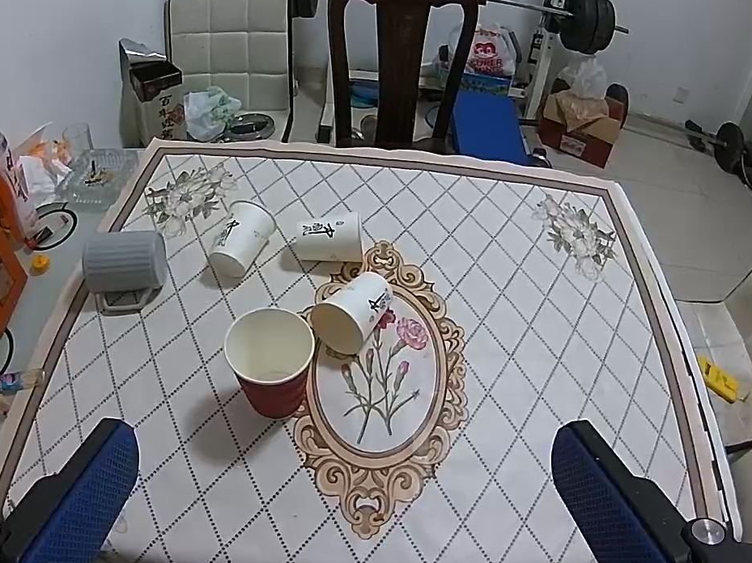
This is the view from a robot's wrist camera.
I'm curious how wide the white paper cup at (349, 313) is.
5.9 cm
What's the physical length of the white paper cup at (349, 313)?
10.6 cm
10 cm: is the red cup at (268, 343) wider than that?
no
